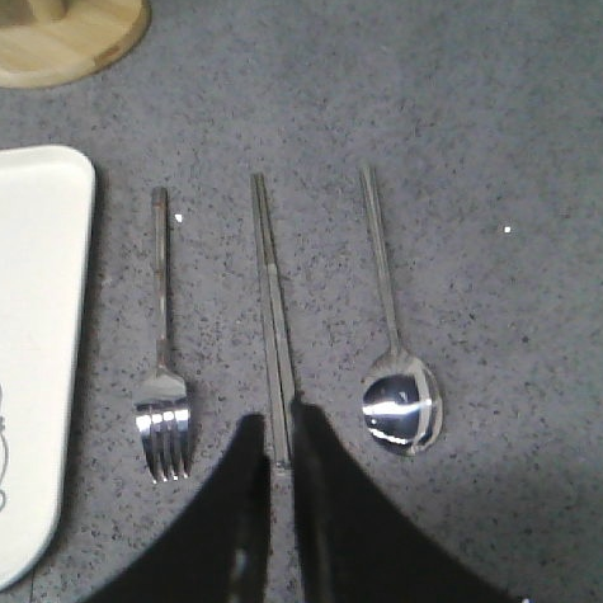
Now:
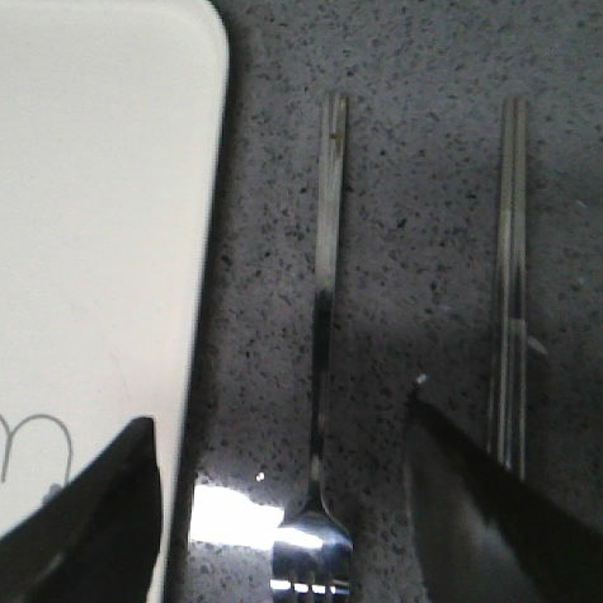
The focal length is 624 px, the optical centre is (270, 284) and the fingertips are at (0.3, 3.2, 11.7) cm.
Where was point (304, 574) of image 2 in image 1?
[157, 407]
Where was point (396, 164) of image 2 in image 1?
[197, 213]
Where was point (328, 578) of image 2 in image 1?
[174, 405]
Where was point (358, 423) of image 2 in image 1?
[189, 338]
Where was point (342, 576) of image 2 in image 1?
[183, 402]
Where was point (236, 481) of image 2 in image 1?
[114, 388]
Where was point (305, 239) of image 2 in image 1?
[148, 256]
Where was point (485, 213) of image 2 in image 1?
[248, 225]
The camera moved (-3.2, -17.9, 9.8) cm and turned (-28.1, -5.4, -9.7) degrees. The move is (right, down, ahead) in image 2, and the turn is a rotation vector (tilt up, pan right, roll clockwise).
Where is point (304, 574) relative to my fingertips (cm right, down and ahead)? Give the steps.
Same point in image 1: (157, 407)
Lens distortion: small
With the camera's turn undone = (157, 407) rotated by (28.1, 5.4, 9.7) degrees = (223, 79)
Parallax in y = 79 - 574 = -495 px
Pixels from centre = 79 - 284 = -205 px
Depth = (focal length * move down - pixels from centre * move ahead) / parallax = (624 * (-17.9) - (-205) * 9.8) / (-495) = (-11169.6 - (-2009)) / (-495) = -9160.6 / (-495) = 18.5 cm
Right of the camera = (x - centre x) * depth / focal length = (304 - 270) * 18.5 / 624 = 1.0 cm
Down from the camera = (y - centre y) * depth / focal length = (574 - 284) * 18.5 / 624 = 8.6 cm
Offset = (right, down, depth) - fingertips = (1.0, 8.6, 18.5) - (0.3, 3.2, 11.7) = (0.7, 5.4, 6.8) cm
Between the fingers? no
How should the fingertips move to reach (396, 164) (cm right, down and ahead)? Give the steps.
Same point in image 1: (197, 213)
Lens distortion: small
With the camera's turn undone = (197, 213) rotated by (28.1, 5.4, 9.7) degrees = (294, -153)
Parallax in y = -153 - 164 = -317 px
Pixels from centre = -153 - 284 = -437 px
Depth = (focal length * move down - pixels from centre * move ahead) / parallax = (624 * (-17.9) - (-437) * 9.8) / (-317) = (-11169.6 - (-4282.6)) / (-317) = -6887 / (-317) = 21.7 cm
Right of the camera = (x - centre x) * depth / focal length = (396 - 270) * 21.7 / 624 = 4.4 cm
Down from the camera = (y - centre y) * depth / focal length = (164 - 284) * 21.7 / 624 = -4.2 cm
Offset = (right, down, depth) - fingertips = (4.4, -4.2, 21.7) - (0.3, 3.2, 11.7) = (4.1, -7.4, 10.0) cm
Between the fingers? no
